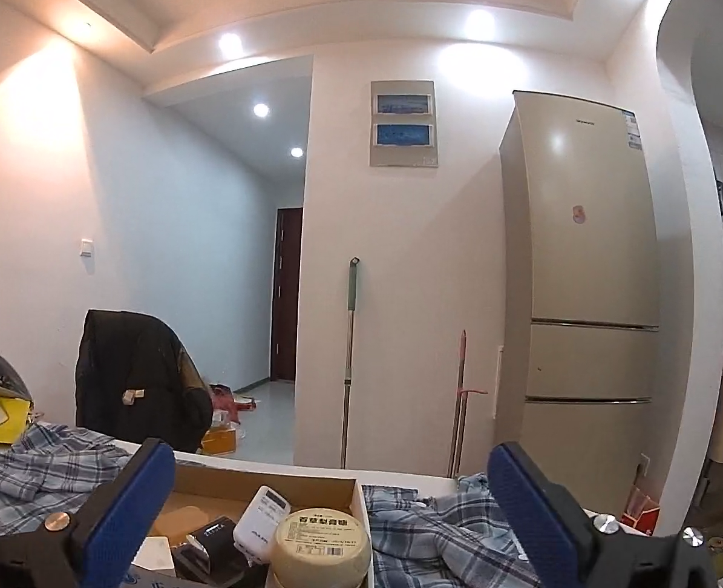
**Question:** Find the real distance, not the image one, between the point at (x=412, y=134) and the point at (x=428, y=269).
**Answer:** Roughly 667 millimetres

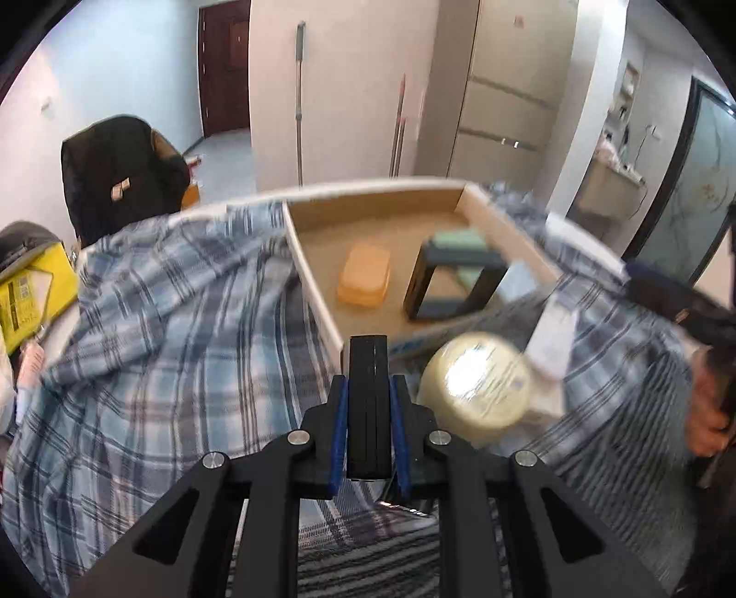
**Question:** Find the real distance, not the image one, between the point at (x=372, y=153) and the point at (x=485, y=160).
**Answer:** Roughly 646 millimetres

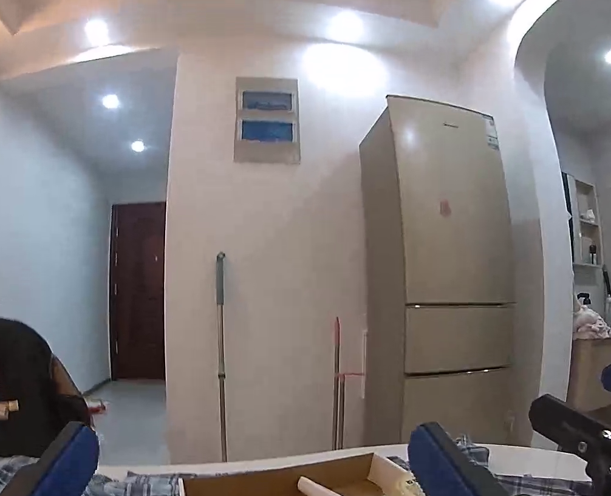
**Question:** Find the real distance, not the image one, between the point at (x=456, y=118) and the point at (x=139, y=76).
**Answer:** Roughly 1942 millimetres

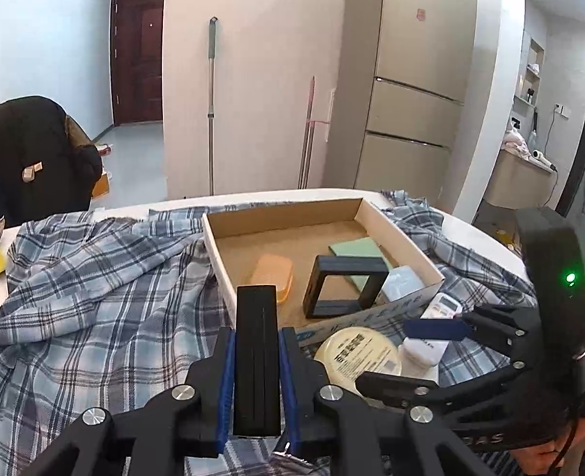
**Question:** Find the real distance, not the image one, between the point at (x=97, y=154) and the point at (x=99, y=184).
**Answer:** Roughly 859 millimetres

